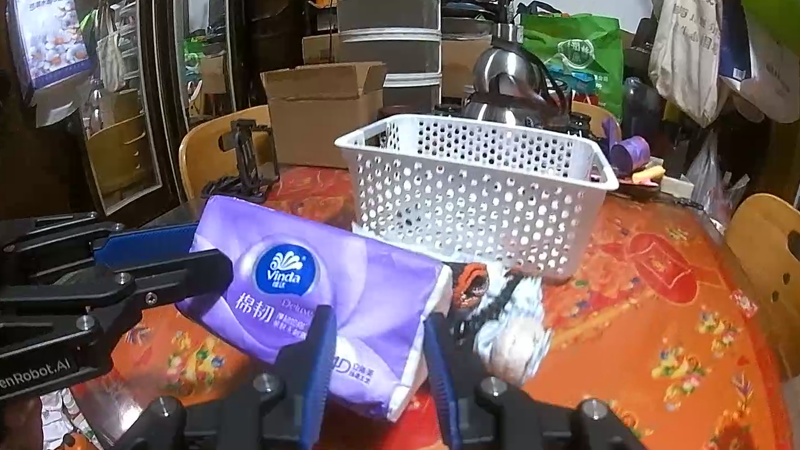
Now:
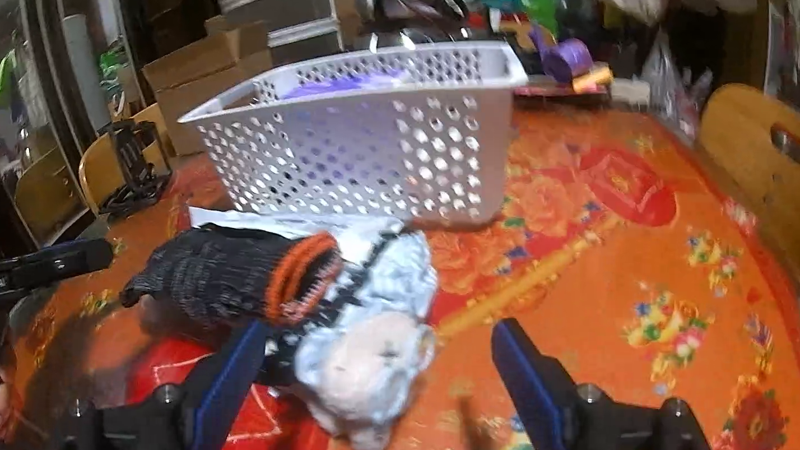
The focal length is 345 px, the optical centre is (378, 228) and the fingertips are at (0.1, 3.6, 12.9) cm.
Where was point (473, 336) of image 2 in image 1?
[554, 354]
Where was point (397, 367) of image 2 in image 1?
[537, 352]
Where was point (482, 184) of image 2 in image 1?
[571, 252]
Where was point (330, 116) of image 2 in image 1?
[460, 176]
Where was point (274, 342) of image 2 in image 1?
[453, 328]
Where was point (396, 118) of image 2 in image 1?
[515, 190]
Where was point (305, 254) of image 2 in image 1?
[469, 276]
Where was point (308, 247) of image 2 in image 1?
[470, 272]
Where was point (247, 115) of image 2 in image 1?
[395, 157]
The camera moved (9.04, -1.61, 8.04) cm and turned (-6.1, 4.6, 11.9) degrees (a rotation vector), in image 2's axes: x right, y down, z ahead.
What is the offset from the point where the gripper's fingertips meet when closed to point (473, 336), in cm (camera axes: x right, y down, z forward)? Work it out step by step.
Same point in image 1: (554, 354)
Lens distortion: too large to triangulate
Depth ~ 19.7 cm
Right of the camera ~ 5.8 cm
Down from the camera ~ 6.6 cm
Offset = (right, down, depth) - fingertips = (5.8, 6.6, 19.7) - (0.1, 3.6, 12.9) = (5.7, 3.0, 6.8) cm
If I closed now, would that point be between the fingertips? no
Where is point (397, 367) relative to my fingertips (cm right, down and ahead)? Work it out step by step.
Same point in image 1: (537, 352)
Lens distortion: too large to triangulate
Depth ~ 12.5 cm
Right of the camera ~ 0.7 cm
Down from the camera ~ 5.4 cm
Offset = (right, down, depth) - fingertips = (0.7, 5.4, 12.5) - (0.1, 3.6, 12.9) = (0.6, 1.8, -0.4) cm
If I closed now, would that point be between the fingertips? maybe
